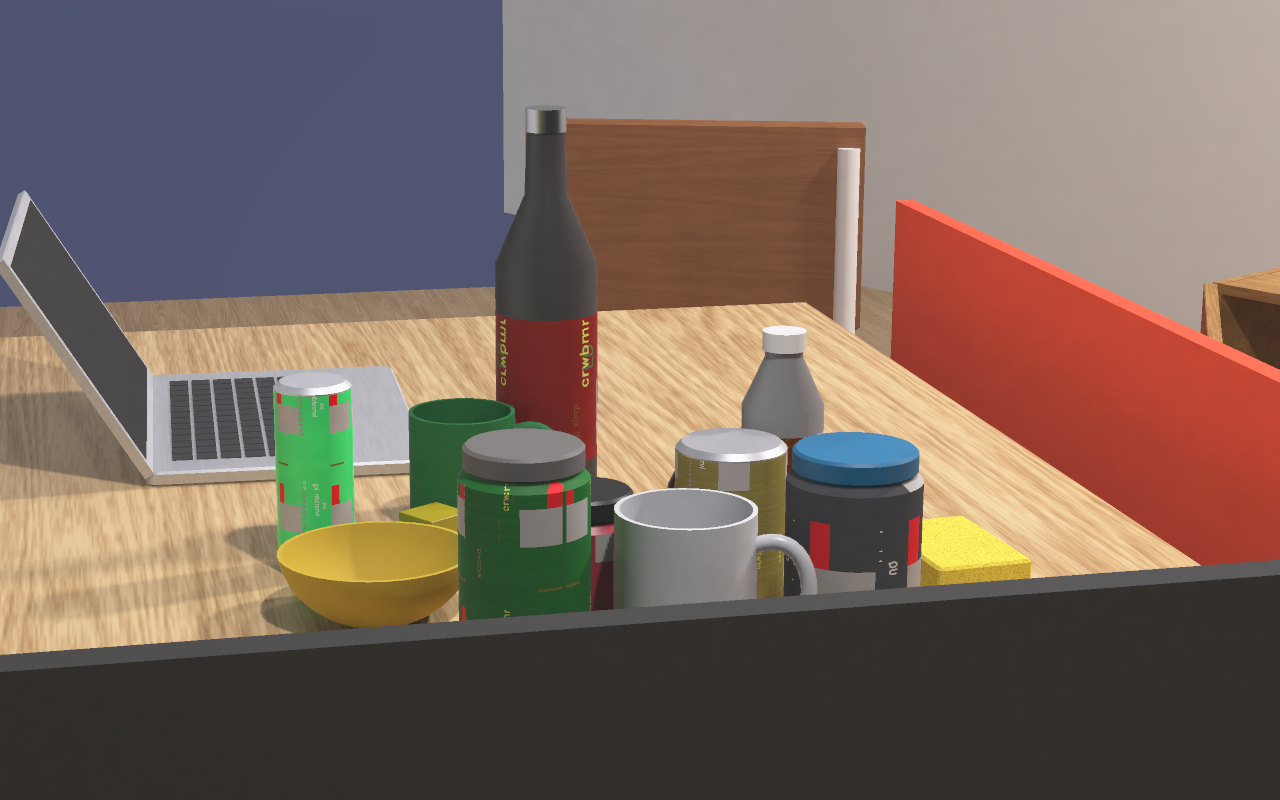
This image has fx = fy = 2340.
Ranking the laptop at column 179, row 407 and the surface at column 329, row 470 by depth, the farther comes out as the laptop at column 179, row 407.
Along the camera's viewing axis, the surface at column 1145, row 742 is 3.5 ft out.
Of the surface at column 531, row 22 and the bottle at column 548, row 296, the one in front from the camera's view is the bottle at column 548, row 296.
